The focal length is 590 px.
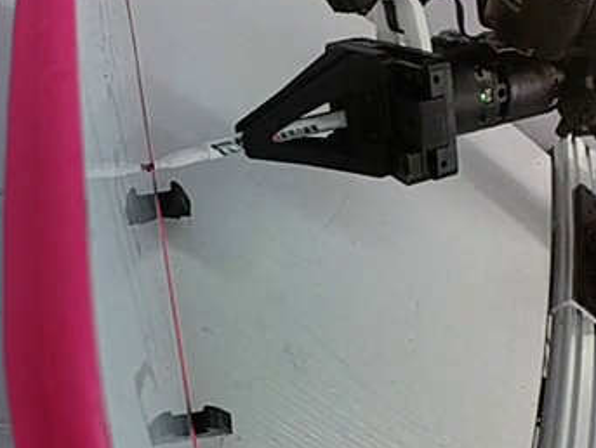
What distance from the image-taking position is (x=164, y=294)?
372 millimetres

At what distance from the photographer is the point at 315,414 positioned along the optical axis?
37.7 cm

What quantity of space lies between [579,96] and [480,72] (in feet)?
0.24

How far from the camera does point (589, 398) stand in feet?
1.67

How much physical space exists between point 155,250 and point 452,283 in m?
0.27

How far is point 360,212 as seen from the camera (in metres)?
0.51

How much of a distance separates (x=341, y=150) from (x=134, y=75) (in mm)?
237

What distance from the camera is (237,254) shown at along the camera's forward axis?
1.378ft

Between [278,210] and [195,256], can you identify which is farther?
[278,210]

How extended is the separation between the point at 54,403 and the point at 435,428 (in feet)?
1.35

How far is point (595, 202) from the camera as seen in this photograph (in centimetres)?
69.4

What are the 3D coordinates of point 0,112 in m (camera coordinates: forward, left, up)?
(0.394, 0.216, 0.087)

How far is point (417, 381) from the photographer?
0.43 metres

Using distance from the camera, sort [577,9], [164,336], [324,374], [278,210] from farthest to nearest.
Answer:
[278,210] → [324,374] → [164,336] → [577,9]

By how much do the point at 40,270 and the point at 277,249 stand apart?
391mm

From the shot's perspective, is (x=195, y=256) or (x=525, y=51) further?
(x=195, y=256)

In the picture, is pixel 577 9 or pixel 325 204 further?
pixel 325 204

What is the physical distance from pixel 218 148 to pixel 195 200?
119 millimetres

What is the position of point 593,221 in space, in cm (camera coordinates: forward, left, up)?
(64.7, -35.1, 0.9)

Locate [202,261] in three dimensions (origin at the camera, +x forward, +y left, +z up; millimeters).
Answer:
(403, 66, -26)

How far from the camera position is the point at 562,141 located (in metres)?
0.79

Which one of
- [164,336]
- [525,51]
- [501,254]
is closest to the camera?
[525,51]

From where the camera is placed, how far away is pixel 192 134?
0.47 m
